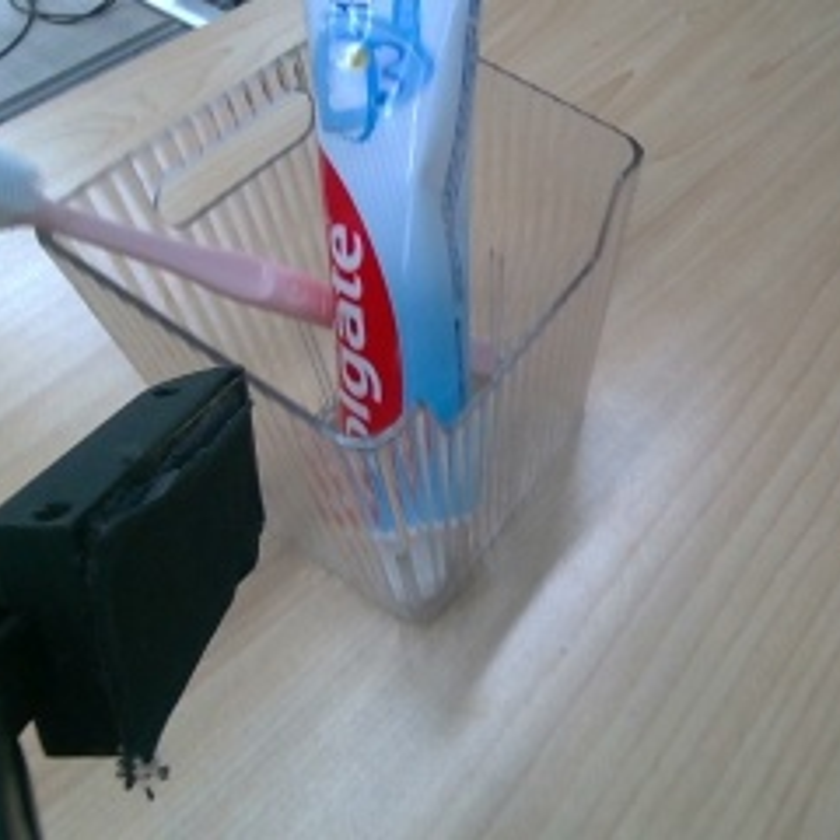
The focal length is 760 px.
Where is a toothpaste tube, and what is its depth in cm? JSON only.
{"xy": [393, 50], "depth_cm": 17.5}
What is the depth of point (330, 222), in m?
0.18
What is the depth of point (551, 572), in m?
0.23
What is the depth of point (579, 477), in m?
0.25
